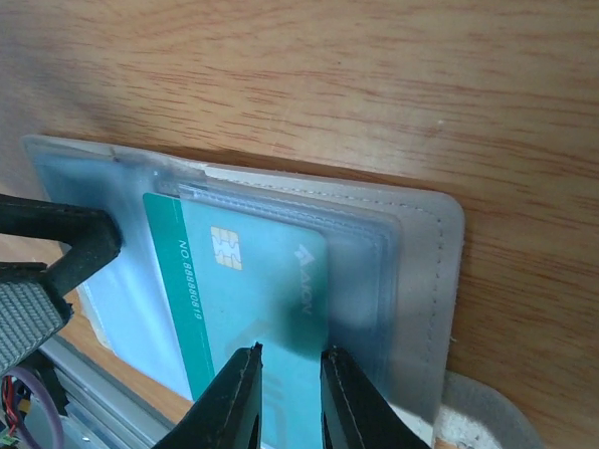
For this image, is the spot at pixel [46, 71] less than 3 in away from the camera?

No

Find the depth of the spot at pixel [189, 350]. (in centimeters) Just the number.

13.1

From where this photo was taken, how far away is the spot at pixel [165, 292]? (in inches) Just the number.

5.0

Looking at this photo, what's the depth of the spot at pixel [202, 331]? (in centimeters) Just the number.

12.1

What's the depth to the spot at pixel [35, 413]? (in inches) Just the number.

12.8

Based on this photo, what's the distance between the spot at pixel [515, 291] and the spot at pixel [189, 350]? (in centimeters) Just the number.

10.2

